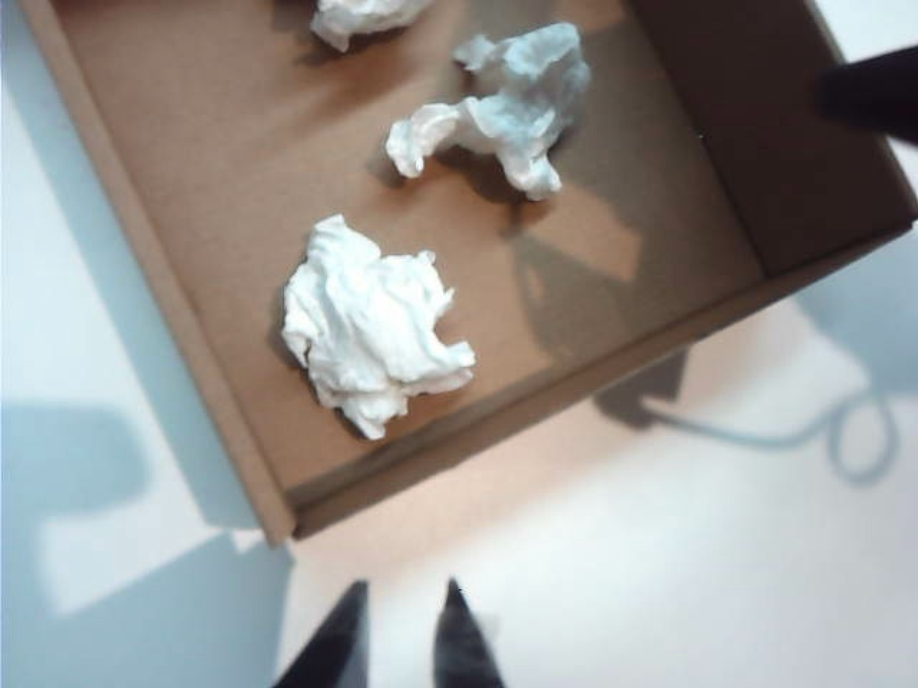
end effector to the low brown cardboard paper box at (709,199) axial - 0.18 metres
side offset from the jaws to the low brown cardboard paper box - Right: 0.10 metres
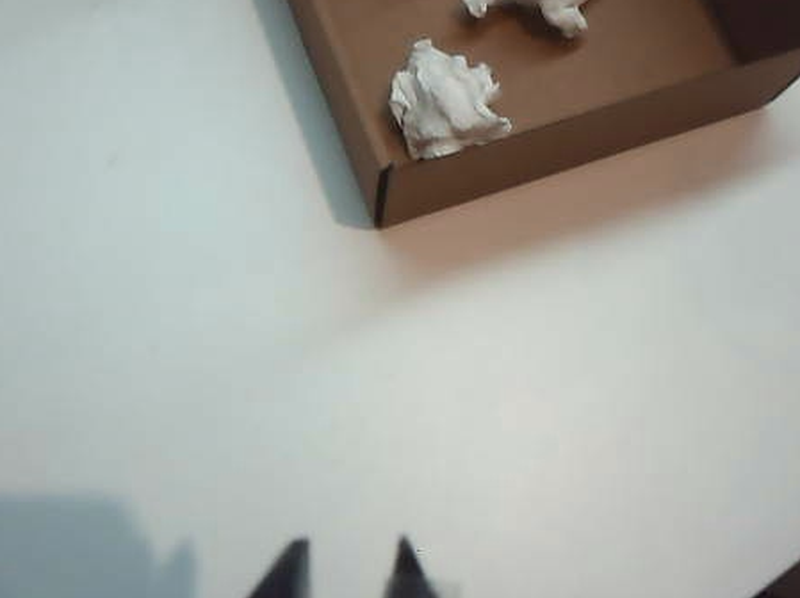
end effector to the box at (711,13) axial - 0.34 metres
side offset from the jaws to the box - Right: 0.14 metres
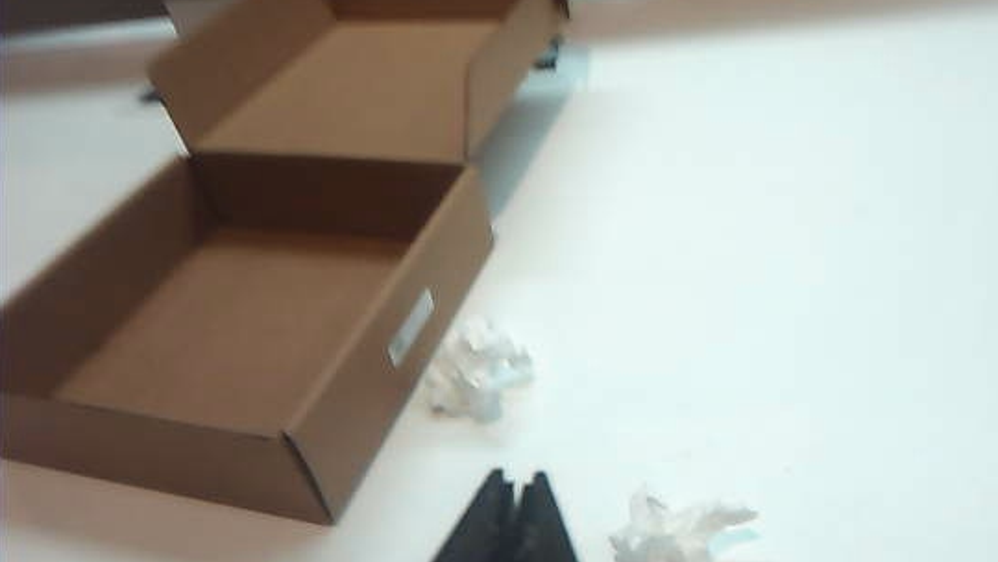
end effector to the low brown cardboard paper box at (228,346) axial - 0.28 metres
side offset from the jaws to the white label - Left: 0.08 metres
